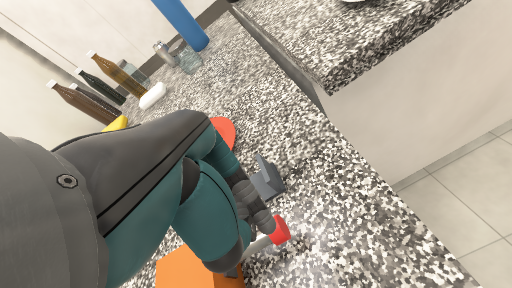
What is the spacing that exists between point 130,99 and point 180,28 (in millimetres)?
505

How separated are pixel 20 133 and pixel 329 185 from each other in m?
1.12

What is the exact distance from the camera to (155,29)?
111.4cm

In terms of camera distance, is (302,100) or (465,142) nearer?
(302,100)

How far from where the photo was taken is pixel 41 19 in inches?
38.09

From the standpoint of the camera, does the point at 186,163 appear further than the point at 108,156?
Yes

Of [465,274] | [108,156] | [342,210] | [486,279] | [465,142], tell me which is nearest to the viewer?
[108,156]

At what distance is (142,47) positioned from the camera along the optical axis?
115.1cm

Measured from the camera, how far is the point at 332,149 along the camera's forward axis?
347 mm

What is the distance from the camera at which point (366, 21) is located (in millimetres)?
395

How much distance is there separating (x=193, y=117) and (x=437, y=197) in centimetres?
115.8

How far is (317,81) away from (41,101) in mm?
1207

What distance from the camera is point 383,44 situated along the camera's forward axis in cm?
37.4

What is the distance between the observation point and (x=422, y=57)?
1.722 feet

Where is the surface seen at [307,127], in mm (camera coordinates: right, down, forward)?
(97, -31, 399)

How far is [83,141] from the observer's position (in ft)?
0.21

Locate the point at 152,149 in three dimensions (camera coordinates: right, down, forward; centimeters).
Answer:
(-3.5, 0.2, 7.3)

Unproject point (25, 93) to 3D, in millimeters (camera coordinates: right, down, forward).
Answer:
(-987, -216, 911)

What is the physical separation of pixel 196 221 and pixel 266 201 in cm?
28.0

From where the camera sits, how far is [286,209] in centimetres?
33.3

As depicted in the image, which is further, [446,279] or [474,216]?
[474,216]

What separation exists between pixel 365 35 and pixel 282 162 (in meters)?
0.27

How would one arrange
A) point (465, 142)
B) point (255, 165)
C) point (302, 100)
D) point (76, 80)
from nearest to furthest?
point (255, 165)
point (302, 100)
point (465, 142)
point (76, 80)
